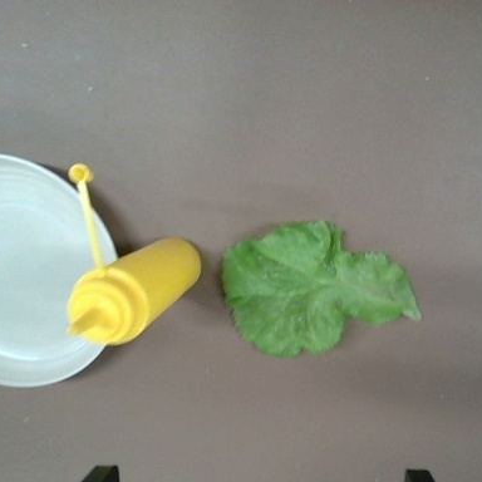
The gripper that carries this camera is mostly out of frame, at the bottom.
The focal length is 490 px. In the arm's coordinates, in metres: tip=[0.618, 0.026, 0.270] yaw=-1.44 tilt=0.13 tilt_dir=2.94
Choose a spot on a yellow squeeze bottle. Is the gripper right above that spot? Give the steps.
Yellow squeeze bottle: pixel (117, 298)
Spot straight below the gripper: (294, 303)
Gap right in the picture ≈ -0.095 m
Gap up in the picture ≈ 0.037 m
Picture right, in the arm's axes = (cos(yaw), sin(yaw)) = (cos(-1.44), sin(-1.44)) = (0.130, -0.991)
Picture up, in the arm's axes = (-sin(yaw), cos(yaw)) = (0.991, 0.130)
Move = gap right × picture right + gap up × picture up = -0.095 × (0.130, -0.991) + 0.037 × (0.991, 0.130) = (0.024, 0.099) m
Goal = tip + move = (0.618, 0.026) + (0.024, 0.099) = (0.642, 0.125) m
Length of the move = √(0.024² + 0.099²) = 0.102 m
Lined up (within 0.02 m)? 0.102 ≥ 0.02, so no
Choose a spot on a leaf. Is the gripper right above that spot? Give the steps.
Leaf: pixel (293, 288)
Spot straight below the gripper: (294, 303)
Gap right in the picture ≈ -0.001 m
Gap up in the picture ≈ 0.013 m
Picture right, in the arm's axes = (cos(yaw), sin(yaw)) = (cos(-1.44), sin(-1.44)) = (0.130, -0.991)
Picture up, in the arm's axes = (-sin(yaw), cos(yaw)) = (0.991, 0.130)
Move = gap right × picture right + gap up × picture up = -0.001 × (0.130, -0.991) + 0.013 × (0.991, 0.130) = (0.013, 0.003) m
Goal = tip + move = (0.618, 0.026) + (0.013, 0.003) = (0.631, 0.029) m
Length of the move = √(0.013² + 0.003²) = 0.013 m
Lined up (within 0.02 m)? 0.013 < 0.02, so yes
